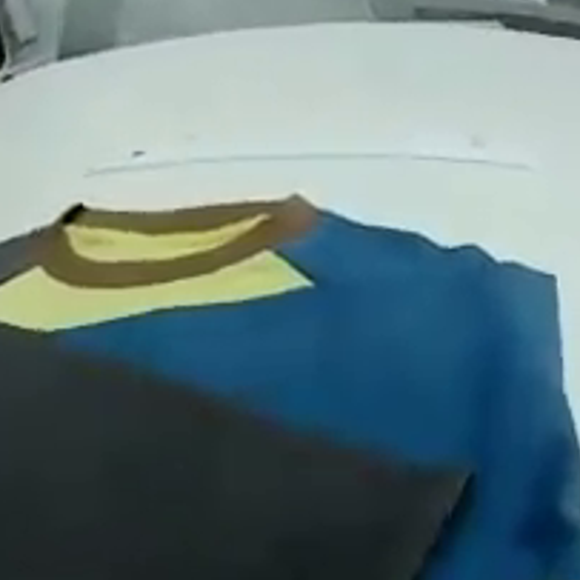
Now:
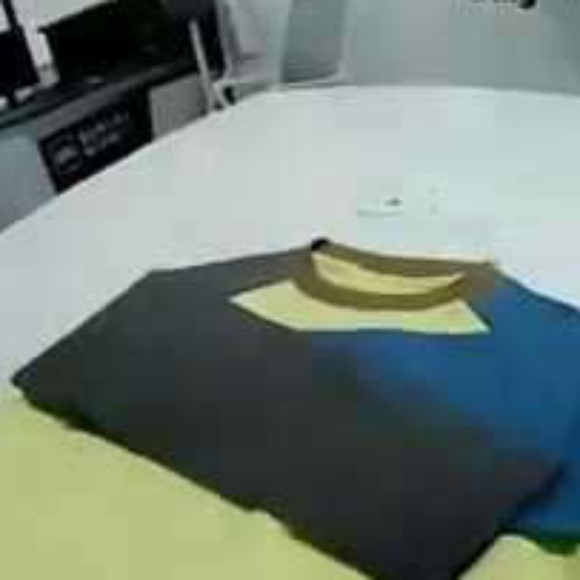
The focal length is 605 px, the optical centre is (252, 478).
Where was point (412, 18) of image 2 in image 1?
out of view
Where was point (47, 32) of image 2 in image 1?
out of view
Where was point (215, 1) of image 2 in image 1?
out of view
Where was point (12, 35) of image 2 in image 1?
out of view
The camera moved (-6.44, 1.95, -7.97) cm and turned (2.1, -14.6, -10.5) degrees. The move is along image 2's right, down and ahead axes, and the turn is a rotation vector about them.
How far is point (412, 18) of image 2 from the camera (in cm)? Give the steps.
In image 1: out of view, so can't triangulate
Depth by eye ≈ 189.9 cm
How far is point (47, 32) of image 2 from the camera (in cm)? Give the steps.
In image 1: out of view, so can't triangulate
Depth by eye ≈ 281.7 cm
